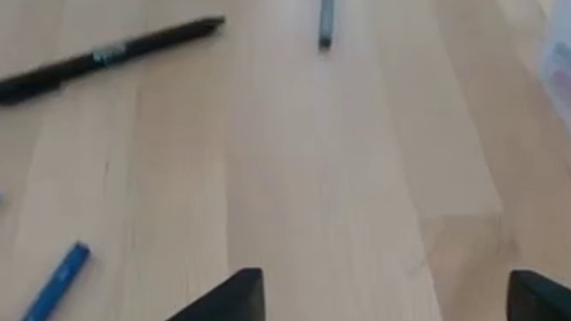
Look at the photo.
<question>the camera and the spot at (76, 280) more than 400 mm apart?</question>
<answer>no</answer>
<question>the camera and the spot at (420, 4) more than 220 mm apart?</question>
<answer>yes</answer>
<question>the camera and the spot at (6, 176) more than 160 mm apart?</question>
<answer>yes</answer>
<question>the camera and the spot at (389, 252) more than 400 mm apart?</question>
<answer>no</answer>
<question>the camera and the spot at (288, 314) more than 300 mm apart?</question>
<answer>no</answer>
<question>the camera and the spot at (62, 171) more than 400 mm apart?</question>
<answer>no</answer>
